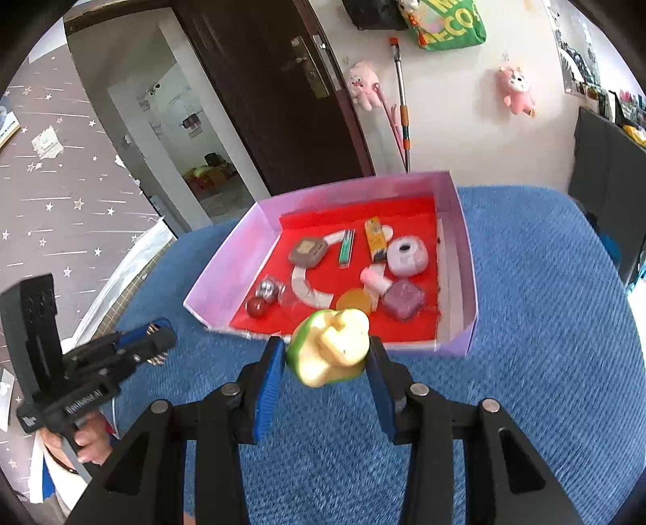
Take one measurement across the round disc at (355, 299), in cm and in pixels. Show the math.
Actual size: about 3.6 cm
Opposite edges: (339, 297), (372, 303)
Apparent size = sqrt((372 - 339)^2 + (303 - 297)^2) = 34 px
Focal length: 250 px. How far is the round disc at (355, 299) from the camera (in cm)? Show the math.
Distance = focal length * actual size / apparent size = 250 * 3.6 / 34 = 26.5 cm
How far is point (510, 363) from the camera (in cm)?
16.3
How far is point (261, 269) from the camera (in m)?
0.382
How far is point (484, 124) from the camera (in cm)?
81.3
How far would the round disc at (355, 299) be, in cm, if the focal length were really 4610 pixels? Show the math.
Distance = focal length * actual size / apparent size = 4610 * 3.6 / 34 = 488.1 cm
